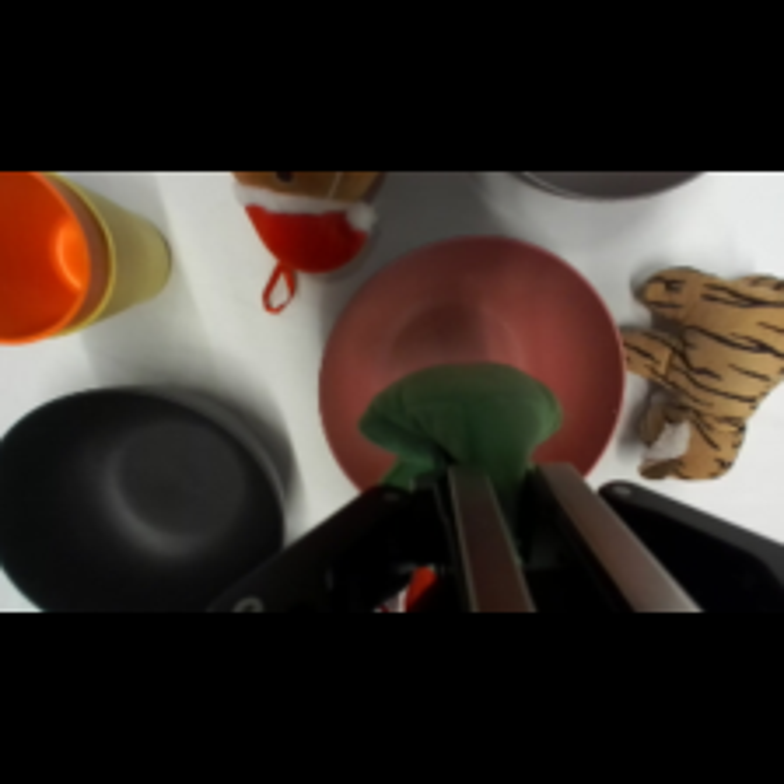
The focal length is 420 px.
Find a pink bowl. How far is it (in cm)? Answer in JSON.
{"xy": [474, 288], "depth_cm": 27.1}
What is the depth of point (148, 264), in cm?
24.1
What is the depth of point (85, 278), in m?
0.185
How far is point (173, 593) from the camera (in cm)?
30.4
